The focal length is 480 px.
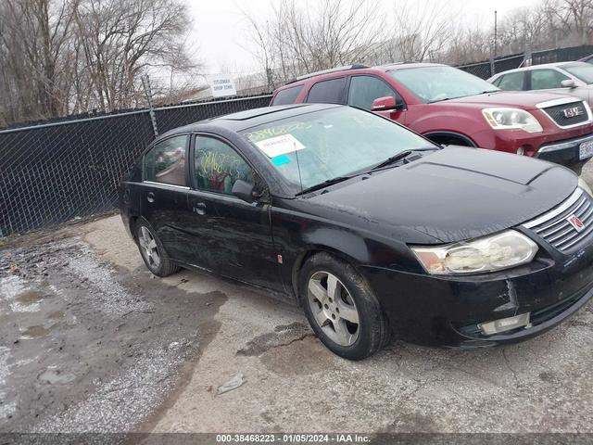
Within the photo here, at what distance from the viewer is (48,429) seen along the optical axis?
9.59 ft

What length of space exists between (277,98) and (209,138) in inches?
144

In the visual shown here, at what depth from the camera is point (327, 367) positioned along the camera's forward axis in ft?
10.1

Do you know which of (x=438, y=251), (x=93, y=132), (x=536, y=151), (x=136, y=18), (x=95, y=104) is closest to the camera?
(x=438, y=251)

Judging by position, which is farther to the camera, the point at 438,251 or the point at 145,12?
the point at 145,12

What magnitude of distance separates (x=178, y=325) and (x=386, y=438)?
7.15 ft

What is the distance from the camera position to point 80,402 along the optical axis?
10.3 feet

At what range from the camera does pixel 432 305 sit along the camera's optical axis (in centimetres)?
256

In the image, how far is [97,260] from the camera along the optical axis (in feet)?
20.4

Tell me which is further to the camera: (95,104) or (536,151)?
(95,104)

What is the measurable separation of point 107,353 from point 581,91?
859cm

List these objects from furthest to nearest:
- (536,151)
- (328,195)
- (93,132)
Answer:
(93,132) > (536,151) > (328,195)

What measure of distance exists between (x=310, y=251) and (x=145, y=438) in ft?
4.73

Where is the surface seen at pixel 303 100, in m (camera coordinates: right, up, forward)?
(0.10, 1.72, 6.82)

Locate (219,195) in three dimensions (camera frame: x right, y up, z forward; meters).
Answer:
(-0.61, 0.21, 3.80)

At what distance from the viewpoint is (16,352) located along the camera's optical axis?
4016 millimetres

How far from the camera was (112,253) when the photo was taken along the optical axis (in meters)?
6.45

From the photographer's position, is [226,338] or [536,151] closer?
[226,338]

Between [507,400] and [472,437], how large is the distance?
0.36m

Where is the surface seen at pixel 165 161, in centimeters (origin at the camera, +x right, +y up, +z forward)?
(-126, 58, 466)

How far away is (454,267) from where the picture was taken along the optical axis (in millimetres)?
2506

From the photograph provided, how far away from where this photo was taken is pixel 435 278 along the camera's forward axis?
2.51 metres

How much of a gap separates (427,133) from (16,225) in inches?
267
